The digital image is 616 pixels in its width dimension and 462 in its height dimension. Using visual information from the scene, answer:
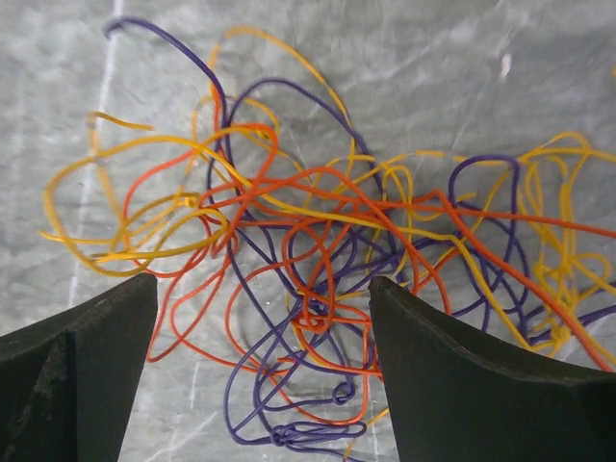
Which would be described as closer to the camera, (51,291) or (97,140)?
(97,140)

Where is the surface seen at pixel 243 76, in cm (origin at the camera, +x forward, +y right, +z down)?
(17.0, -2.7, -6.4)

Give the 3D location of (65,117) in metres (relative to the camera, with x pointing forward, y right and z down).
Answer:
(0.185, -0.113, -0.053)

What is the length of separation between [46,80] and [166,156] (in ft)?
0.217

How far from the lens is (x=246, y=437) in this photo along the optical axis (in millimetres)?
223

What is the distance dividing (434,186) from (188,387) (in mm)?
160

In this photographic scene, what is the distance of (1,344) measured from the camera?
7.8 centimetres

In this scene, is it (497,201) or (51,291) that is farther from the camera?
(51,291)

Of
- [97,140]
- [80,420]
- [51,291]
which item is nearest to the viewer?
[80,420]

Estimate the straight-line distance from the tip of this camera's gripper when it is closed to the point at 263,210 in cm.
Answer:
4.6

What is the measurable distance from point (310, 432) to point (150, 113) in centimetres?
17.5

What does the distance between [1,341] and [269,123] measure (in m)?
0.125

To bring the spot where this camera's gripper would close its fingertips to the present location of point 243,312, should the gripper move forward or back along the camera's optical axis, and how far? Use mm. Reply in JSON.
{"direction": "forward", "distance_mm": 53}

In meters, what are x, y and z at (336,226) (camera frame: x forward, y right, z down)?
(0.183, 0.012, -0.002)

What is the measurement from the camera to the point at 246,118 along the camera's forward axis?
175 millimetres

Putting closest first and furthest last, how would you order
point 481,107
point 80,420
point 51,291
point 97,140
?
point 80,420
point 481,107
point 97,140
point 51,291

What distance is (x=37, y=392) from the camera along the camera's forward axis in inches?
2.83

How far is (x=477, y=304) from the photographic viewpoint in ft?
0.607

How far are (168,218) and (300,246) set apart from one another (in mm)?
64

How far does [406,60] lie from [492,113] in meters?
0.038

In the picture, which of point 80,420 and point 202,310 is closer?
point 80,420

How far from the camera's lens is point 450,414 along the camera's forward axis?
0.080 m

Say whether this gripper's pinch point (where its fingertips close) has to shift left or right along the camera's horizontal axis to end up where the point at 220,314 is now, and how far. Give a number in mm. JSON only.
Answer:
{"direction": "left", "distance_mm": 26}

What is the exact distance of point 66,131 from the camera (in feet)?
0.613

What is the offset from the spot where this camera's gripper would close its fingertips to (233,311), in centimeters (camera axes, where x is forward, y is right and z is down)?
(5.4, -2.0, 2.1)

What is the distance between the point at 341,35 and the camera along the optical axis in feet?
0.530

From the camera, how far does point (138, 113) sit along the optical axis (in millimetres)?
180
